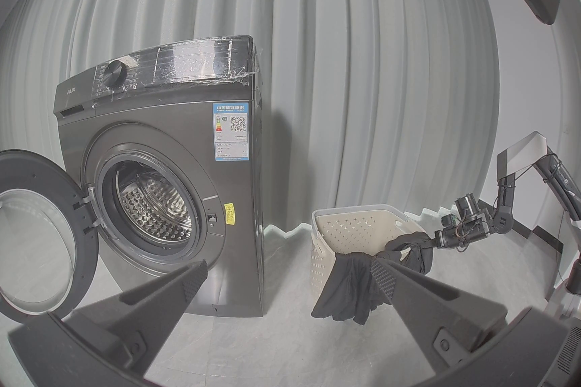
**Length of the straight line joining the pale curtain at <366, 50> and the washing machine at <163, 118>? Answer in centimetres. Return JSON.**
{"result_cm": 98.4}

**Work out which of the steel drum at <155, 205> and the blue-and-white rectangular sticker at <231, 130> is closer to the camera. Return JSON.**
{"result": "blue-and-white rectangular sticker"}

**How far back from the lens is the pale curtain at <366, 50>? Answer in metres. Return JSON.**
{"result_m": 0.759}

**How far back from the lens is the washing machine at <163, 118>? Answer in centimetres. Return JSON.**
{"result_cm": 29.4}

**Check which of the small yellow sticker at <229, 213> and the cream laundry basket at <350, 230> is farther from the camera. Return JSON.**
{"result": "cream laundry basket"}

